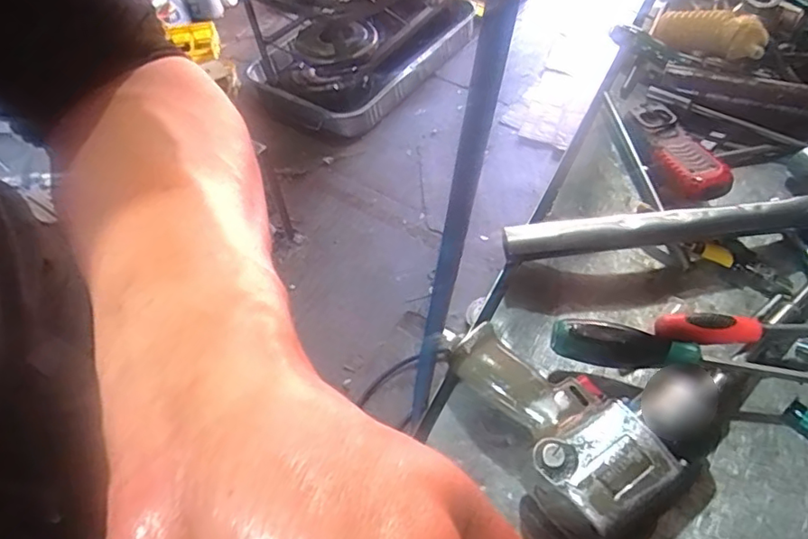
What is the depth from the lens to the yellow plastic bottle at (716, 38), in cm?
70.6
